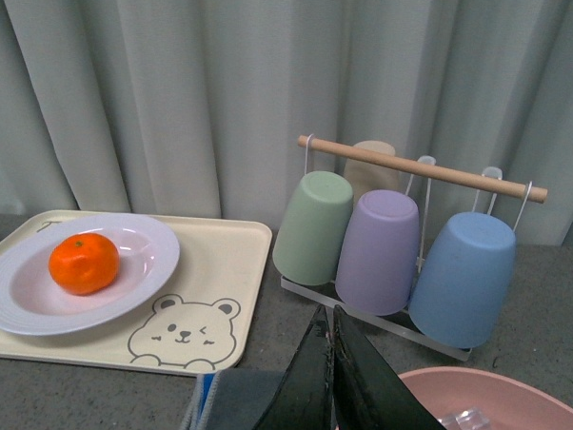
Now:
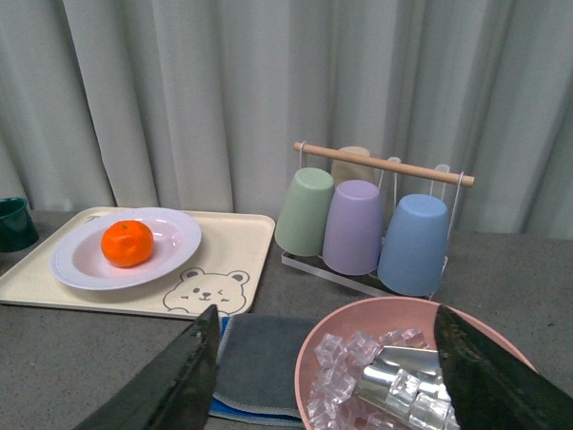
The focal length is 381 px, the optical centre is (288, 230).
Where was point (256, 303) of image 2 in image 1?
[249, 347]
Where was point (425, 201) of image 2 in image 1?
[485, 225]
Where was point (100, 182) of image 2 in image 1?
[56, 181]
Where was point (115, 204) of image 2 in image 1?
[76, 206]
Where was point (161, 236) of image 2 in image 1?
[129, 250]
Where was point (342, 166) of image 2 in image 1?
[360, 166]
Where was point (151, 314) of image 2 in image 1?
[111, 366]
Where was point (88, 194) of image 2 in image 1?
[43, 194]
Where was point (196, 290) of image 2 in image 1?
[172, 328]
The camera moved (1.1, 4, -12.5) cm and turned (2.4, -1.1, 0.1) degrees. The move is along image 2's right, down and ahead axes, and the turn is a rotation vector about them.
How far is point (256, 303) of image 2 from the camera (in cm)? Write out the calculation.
Match in image 1: (249, 347)
Lens distortion: small
With the camera's turn undone = (249, 347) rotated by (-2.4, 1.1, -0.1) degrees = (256, 365)
Disparity in y = 365 - 303 = 62 px
Pixels from centre = 365 - 230 = 135 px
Depth = (focal length * move down - pixels from centre * move ahead) / disparity = (381 * 4 - 135 * (-12.5)) / 62 = (1524 - (-1687.5)) / 62 = 3211.5 / 62 = 51.8 cm
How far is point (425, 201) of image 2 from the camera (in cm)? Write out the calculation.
Match in image 1: (485, 225)
Lens distortion: small
With the camera's turn undone = (485, 225) rotated by (-2.4, 1.1, -0.1) degrees = (494, 241)
Disparity in x = 494 - 425 = 69 px
Pixels from centre = 494 - 288 = 206 px
Depth = (focal length * move right - pixels from centre * move ahead) / disparity = (381 * 1.1 - 206 * (-12.5)) / 69 = (419.1 - (-2575)) / 69 = 2994.1 / 69 = 43.4 cm
